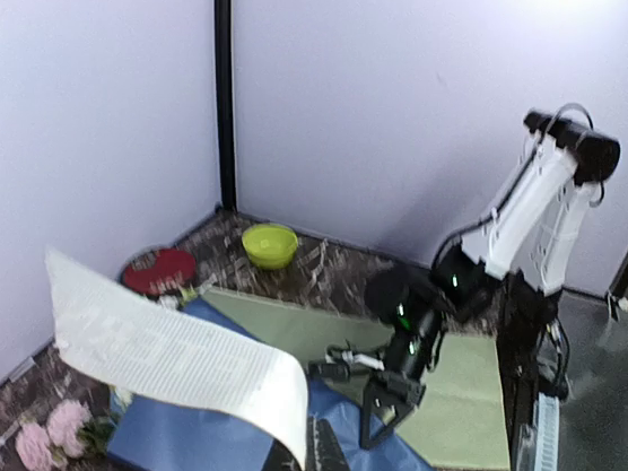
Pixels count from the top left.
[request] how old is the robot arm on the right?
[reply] Can't tell its age from a photo.
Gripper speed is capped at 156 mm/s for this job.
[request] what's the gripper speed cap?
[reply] 156 mm/s
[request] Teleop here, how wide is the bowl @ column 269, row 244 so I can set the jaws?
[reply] around 112mm
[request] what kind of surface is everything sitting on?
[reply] dark, marble-patterned surface
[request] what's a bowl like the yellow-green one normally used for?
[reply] It's normally used for holding or serving food.
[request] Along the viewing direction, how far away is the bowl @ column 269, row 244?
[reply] around 843mm
